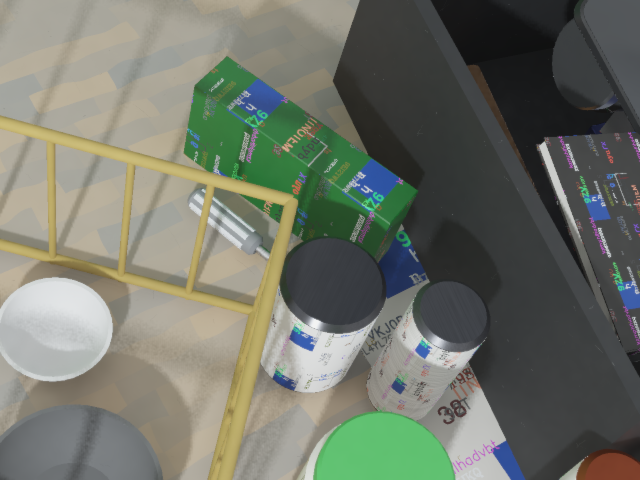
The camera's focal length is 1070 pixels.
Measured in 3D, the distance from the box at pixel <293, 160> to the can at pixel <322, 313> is 0.14 metres.
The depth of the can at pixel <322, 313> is 0.70 metres.
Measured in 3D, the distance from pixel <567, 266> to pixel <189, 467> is 0.29 metres.
